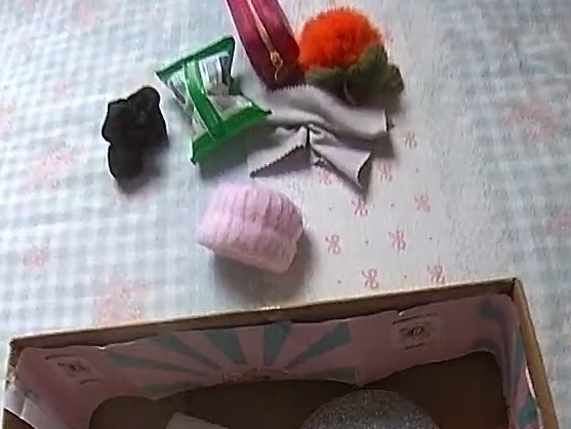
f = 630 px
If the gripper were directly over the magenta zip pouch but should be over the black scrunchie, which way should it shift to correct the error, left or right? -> left
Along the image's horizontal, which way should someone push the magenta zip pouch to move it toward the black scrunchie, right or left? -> left
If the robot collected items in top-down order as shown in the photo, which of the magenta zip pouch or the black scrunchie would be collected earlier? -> the magenta zip pouch
